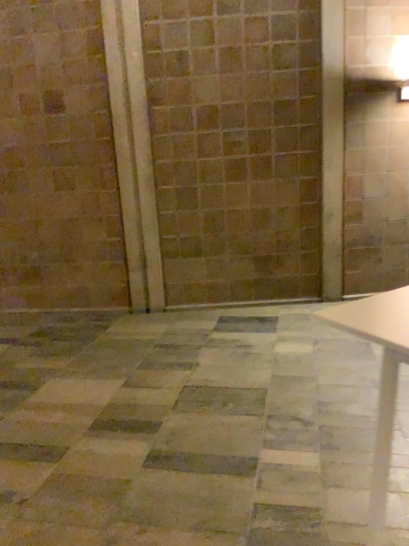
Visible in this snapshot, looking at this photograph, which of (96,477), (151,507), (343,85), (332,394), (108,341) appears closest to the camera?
(151,507)

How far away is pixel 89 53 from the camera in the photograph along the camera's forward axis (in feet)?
14.4

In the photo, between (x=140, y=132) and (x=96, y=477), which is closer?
(x=96, y=477)

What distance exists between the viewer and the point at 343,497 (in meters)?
2.02

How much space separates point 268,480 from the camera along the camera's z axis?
2188 mm

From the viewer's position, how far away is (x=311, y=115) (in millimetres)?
4441

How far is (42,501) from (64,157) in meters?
3.40

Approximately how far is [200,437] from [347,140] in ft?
10.8

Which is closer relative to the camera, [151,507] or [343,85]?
[151,507]

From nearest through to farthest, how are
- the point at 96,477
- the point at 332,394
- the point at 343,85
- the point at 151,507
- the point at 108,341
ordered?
the point at 151,507
the point at 96,477
the point at 332,394
the point at 108,341
the point at 343,85

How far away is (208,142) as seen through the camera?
14.8 ft

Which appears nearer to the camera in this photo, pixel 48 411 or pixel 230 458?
pixel 230 458

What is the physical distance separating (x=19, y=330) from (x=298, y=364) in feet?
9.11

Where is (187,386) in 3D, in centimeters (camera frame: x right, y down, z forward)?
(-11, 84, 321)

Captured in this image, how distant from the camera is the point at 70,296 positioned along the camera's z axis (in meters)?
4.97

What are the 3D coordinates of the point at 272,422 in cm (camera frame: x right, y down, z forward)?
(41, 92, 267)

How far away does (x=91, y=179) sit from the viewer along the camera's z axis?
15.2 feet

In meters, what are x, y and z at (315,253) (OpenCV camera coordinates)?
(1.17, -0.14, 4.74)

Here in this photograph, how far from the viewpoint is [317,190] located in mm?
4598

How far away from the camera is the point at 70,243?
482 centimetres

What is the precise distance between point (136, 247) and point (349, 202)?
7.38ft

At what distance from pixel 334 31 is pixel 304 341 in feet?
9.56

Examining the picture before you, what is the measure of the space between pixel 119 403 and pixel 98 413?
0.17 meters
